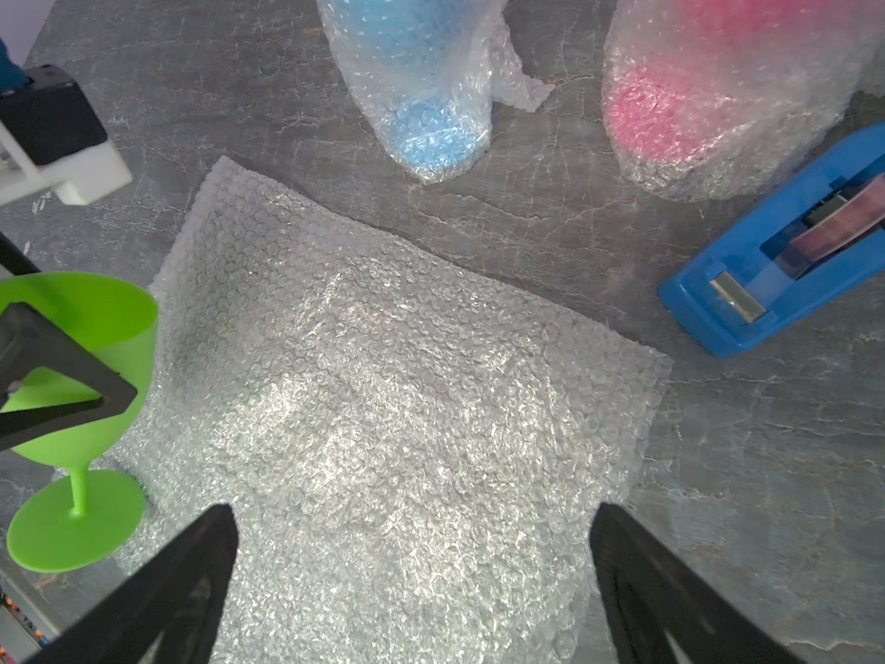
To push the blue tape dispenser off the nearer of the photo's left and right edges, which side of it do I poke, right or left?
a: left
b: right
a: left
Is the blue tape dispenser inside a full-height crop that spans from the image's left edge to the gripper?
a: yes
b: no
b: no
